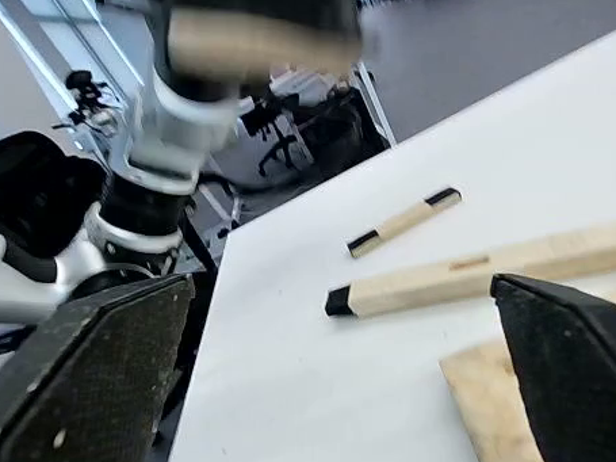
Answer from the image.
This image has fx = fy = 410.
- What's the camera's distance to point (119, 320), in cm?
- Close to 7.1 centimetres.
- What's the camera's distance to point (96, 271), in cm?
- Close to 36.0 centimetres.
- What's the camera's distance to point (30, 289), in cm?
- Close to 35.5 centimetres.
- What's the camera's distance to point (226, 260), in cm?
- Close to 64.9 centimetres.
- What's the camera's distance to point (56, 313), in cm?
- Close to 7.2 centimetres.
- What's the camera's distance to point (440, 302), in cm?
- Close to 32.4 centimetres.
